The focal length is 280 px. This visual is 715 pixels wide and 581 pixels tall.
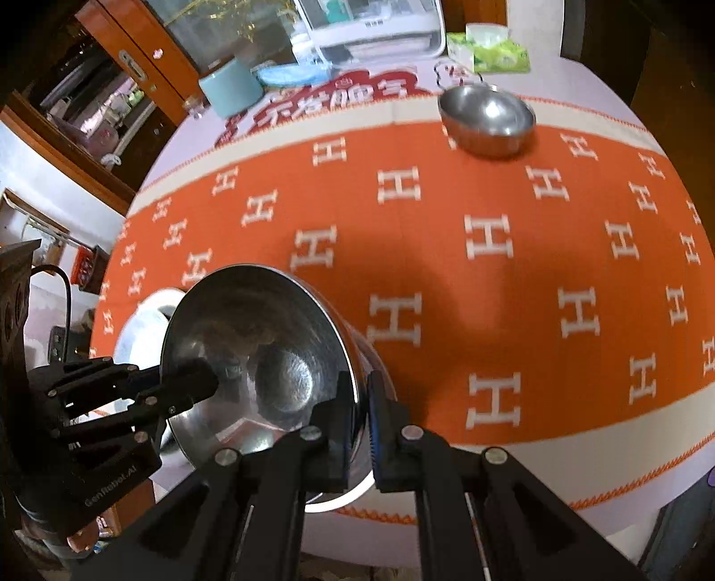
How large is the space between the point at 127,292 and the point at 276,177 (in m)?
0.34

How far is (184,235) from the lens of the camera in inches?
13.54

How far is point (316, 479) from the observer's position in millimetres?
63

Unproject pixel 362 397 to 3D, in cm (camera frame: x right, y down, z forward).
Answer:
(0.1, 3.6, 10.5)

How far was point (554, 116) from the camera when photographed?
0.822 feet

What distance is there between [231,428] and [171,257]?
31.9 cm

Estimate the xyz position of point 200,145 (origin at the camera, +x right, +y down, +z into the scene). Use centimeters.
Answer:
(-34.2, -35.1, 44.1)

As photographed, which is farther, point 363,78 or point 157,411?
point 363,78

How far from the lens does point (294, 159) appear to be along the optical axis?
32.7 centimetres

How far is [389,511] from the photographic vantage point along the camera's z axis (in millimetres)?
180

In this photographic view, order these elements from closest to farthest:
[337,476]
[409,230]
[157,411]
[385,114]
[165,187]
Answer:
[337,476]
[157,411]
[409,230]
[385,114]
[165,187]

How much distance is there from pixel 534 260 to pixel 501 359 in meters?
0.10

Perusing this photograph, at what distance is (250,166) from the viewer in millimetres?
350

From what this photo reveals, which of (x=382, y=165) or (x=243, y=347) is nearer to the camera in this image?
(x=243, y=347)

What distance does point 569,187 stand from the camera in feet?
0.72

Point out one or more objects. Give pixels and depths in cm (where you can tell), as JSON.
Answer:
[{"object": "smaller steel bowl", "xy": [486, 119], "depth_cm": 23.5}, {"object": "green tissue pack", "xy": [491, 53]}, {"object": "white storage box", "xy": [370, 27]}]

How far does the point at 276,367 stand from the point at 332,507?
0.11 metres

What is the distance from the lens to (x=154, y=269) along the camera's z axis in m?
0.34
